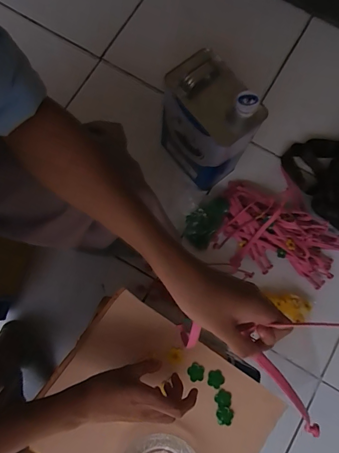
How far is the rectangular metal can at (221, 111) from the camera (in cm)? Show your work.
Edges: (166, 74), (239, 159)
Physical span: about 22.1 cm
Apparent span = sqrt((239 - 166)^2 + (159 - 74)^2) = 112 px
Focal length: about 340 px
Depth = focal length * physical span / apparent span = 340 * 22.1 / 112 = 67.1 cm
